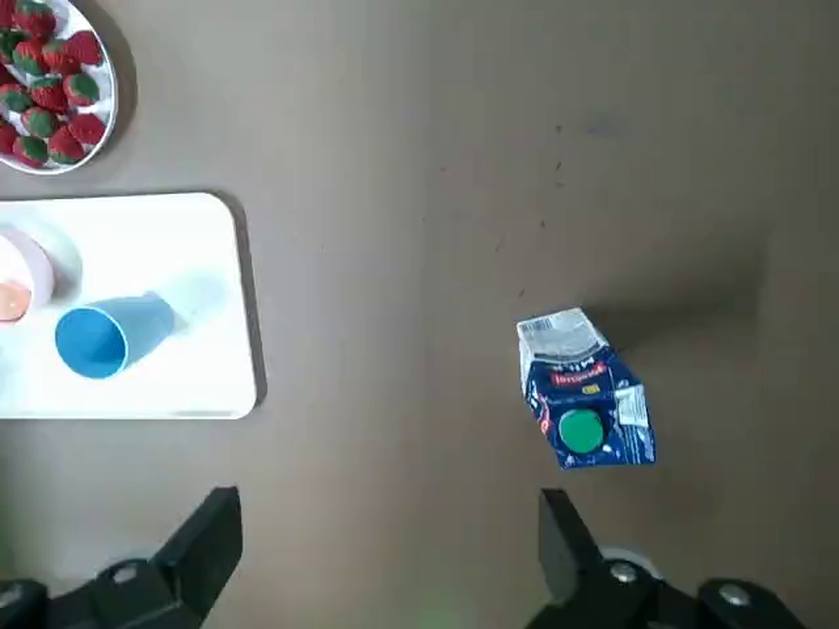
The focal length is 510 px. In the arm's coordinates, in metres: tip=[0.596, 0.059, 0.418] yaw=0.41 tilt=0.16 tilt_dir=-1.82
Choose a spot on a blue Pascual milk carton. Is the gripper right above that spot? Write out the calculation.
Blue Pascual milk carton: at (584, 396)
Spot straight below the gripper: (451, 276)
Error right in the picture: about 0.107 m
Error up in the picture: about -0.060 m
Picture right, in the arm's axes = (cos(yaw), sin(yaw)) = (cos(0.41), sin(0.41)) = (0.917, 0.399)
Picture up, in the arm's axes = (-sin(yaw), cos(yaw)) = (-0.399, 0.917)
Move = error right * picture right + error up * picture up = 0.107 * (0.917, 0.399) + (-0.060) * (-0.399, 0.917) = (0.122, -0.012) m
New position = tip + move = (0.596, 0.059) + (0.122, -0.012) = (0.718, 0.047) m
Distance to move = sqrt(0.122^2 + (-0.012)^2) = 0.123 m
Lined up (within 0.02 m)? 0.123 >= 0.02, so no
